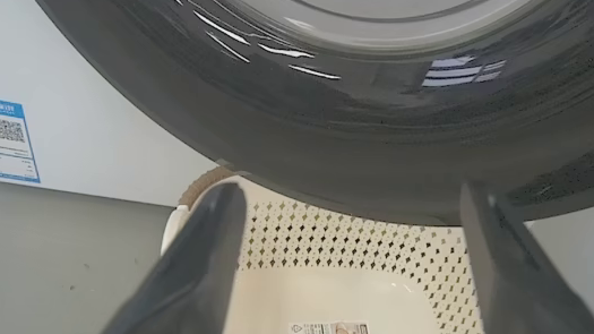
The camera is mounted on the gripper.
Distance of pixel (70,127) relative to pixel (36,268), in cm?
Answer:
13.8 cm
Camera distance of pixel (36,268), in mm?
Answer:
549 mm
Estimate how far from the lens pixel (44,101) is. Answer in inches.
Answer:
19.6 in
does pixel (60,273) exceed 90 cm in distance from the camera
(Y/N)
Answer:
N
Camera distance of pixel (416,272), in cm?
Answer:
57.9 cm
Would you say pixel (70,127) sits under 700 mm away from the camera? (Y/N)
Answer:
Y
